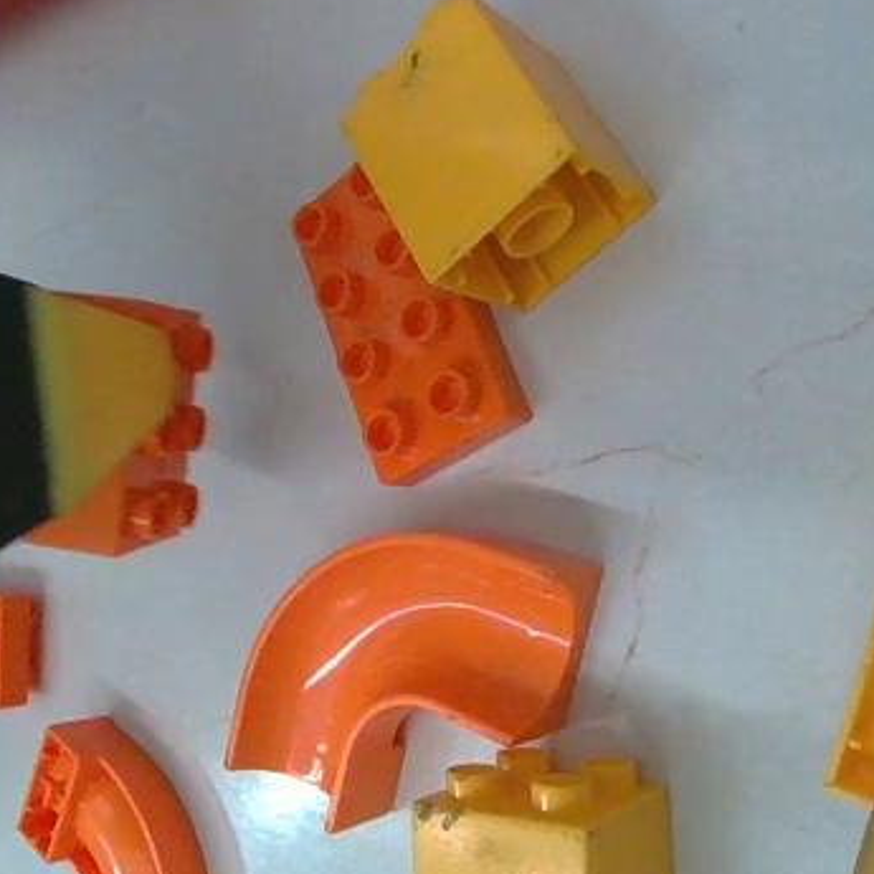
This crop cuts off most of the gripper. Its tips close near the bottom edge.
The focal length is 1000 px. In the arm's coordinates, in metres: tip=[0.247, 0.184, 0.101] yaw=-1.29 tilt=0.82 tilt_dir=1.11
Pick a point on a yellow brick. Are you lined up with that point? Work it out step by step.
Yellow brick: at (540, 865)
Going straight down, the gripper lands at: (704, 714)
Offset right in the picture ≈ -0.014 m
Offset up in the picture ≈ -0.019 m
Picture right, in the arm's axes = (cos(yaw), sin(yaw)) = (cos(-1.29), sin(-1.29)) = (0.277, -0.961)
Picture up, in the arm's axes = (-sin(yaw), cos(yaw)) = (0.961, 0.277)
Move = offset right * picture right + offset up * picture up = -0.014 * (0.277, -0.961) + (-0.019) * (0.961, 0.277) = (-0.022, 0.008) m
Goal = tip + move = (0.247, 0.184) + (-0.022, 0.008) = (0.225, 0.192) m
Distance to move = sqrt((-0.022)^2 + 0.008^2) = 0.023 m
Lined up (within 0.02 m)? 0.023 >= 0.02, so no
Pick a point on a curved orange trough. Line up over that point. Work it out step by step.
Curved orange trough: at (462, 627)
Going straight down, the gripper lands at: (704, 714)
Offset right in the picture ≈ -0.040 m
Offset up in the picture ≈ 0.013 m
Picture right, in the arm's axes = (cos(yaw), sin(yaw)) = (cos(-1.29), sin(-1.29)) = (0.277, -0.961)
Picture up, in the arm's axes = (-sin(yaw), cos(yaw)) = (0.961, 0.277)
Move = offset right * picture right + offset up * picture up = -0.040 * (0.277, -0.961) + 0.013 * (0.961, 0.277) = (0.001, 0.042) m
Goal = tip + move = (0.247, 0.184) + (0.001, 0.042) = (0.248, 0.226) m
Distance to move = sqrt(0.001^2 + 0.042^2) = 0.042 m
Lined up to begin with (within 0.02 m)? 0.042 >= 0.02, so no
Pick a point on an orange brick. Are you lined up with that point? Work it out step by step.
Orange brick: at (421, 358)
Going straight down, the gripper lands at: (704, 714)
Offset right in the picture ≈ -0.049 m
Offset up in the picture ≈ 0.063 m
Picture right, in the arm's axes = (cos(yaw), sin(yaw)) = (cos(-1.29), sin(-1.29)) = (0.277, -0.961)
Picture up, in the arm's axes = (-sin(yaw), cos(yaw)) = (0.961, 0.277)
Move = offset right * picture right + offset up * picture up = -0.049 * (0.277, -0.961) + 0.063 * (0.961, 0.277) = (0.047, 0.065) m
Goal = tip + move = (0.247, 0.184) + (0.047, 0.065) = (0.294, 0.249) m
Distance to move = sqrt(0.047^2 + 0.065^2) = 0.080 m
Lined up (within 0.02 m)? 0.080 >= 0.02, so no
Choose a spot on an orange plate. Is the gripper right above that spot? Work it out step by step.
Orange plate: at (107, 814)
Going straight down, the gripper lands at: (704, 714)
Offset right in the picture ≈ -0.142 m
Offset up in the picture ≈ -0.038 m
Picture right, in the arm's axes = (cos(yaw), sin(yaw)) = (cos(-1.29), sin(-1.29)) = (0.277, -0.961)
Picture up, in the arm's axes = (-sin(yaw), cos(yaw)) = (0.961, 0.277)
Move = offset right * picture right + offset up * picture up = -0.142 * (0.277, -0.961) + (-0.038) * (0.961, 0.277) = (-0.076, 0.126) m
Goal = tip + move = (0.247, 0.184) + (-0.076, 0.126) = (0.171, 0.310) m
Distance to move = sqrt((-0.076)^2 + 0.126^2) = 0.147 m
Lined up (within 0.02 m)? 0.147 >= 0.02, so no
